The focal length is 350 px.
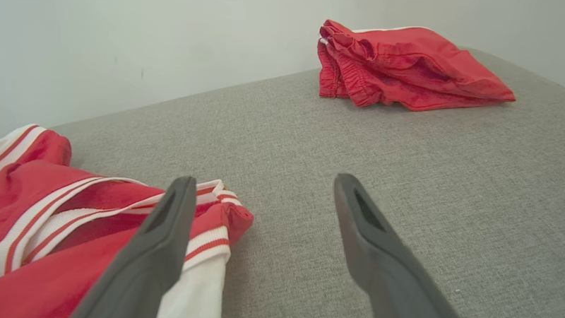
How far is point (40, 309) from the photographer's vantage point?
0.172 metres

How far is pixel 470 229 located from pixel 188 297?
0.165 meters

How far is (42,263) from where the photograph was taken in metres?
0.191

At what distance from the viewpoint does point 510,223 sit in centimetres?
20.5

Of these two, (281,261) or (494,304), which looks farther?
(281,261)

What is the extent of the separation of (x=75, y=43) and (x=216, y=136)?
1.285ft

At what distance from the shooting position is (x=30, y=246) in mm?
198

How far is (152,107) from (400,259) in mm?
427

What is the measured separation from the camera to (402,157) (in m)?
0.267

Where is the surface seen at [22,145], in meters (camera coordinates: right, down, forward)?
(-0.227, -0.012, 0.295)

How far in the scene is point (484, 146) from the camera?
0.266 m

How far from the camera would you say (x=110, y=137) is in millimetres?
371

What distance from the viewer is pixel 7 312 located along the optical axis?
0.174m

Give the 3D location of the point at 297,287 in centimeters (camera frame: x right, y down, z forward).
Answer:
(0.9, 7.1, 19.0)

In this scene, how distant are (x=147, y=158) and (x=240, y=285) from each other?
0.567 feet

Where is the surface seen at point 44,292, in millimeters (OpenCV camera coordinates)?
(-129, 72, 179)

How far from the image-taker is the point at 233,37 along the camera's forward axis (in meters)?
0.591

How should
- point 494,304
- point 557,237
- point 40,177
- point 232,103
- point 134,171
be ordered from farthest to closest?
point 232,103, point 134,171, point 40,177, point 557,237, point 494,304

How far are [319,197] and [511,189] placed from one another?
0.127 m

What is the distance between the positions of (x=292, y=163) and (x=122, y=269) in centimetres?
21.1

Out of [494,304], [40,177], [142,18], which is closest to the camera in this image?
[494,304]

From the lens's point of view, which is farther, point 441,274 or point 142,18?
point 142,18

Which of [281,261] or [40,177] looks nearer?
[281,261]
